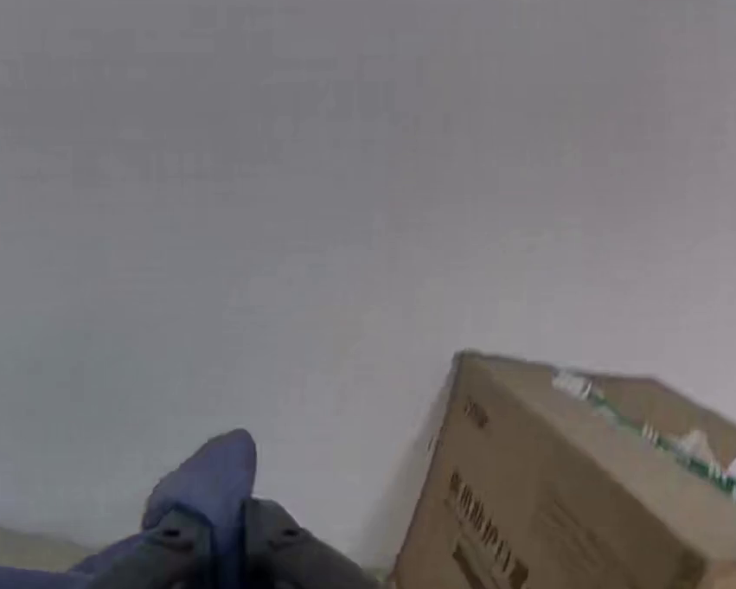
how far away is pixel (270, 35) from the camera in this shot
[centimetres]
Approximately 71.5 centimeters
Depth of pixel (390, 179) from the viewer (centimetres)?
Approximately 81.4 centimeters
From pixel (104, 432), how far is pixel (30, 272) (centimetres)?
Approximately 31.9 centimeters
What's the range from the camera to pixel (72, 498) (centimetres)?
Approximately 76.7 centimeters
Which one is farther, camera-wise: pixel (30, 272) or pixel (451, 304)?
Pixel (451, 304)
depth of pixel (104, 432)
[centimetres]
Approximately 76.5 centimeters
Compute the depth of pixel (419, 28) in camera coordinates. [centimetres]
Approximately 77.4 centimeters
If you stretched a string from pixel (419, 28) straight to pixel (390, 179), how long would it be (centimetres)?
Approximately 27.1 centimeters
